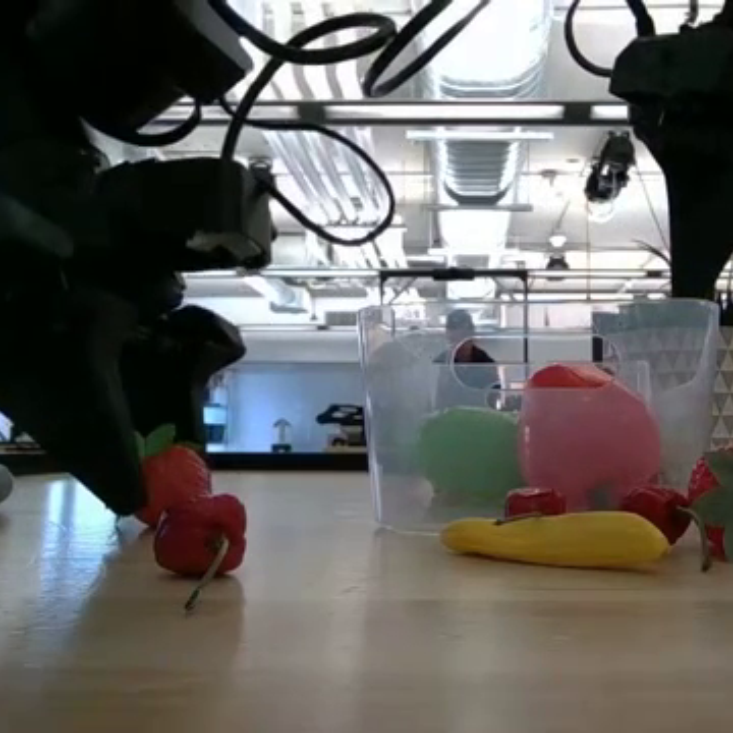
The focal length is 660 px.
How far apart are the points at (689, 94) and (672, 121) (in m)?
0.035
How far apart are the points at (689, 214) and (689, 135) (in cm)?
3.6
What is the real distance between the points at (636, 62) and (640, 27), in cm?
8.0
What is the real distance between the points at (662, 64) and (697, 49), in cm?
1.4
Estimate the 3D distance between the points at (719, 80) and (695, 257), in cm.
7.9
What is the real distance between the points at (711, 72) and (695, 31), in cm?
2.1
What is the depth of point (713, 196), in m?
0.277
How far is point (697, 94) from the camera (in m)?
0.233
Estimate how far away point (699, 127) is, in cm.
26.0
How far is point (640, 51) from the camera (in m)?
0.253
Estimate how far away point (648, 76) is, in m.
0.250
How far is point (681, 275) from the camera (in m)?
0.294
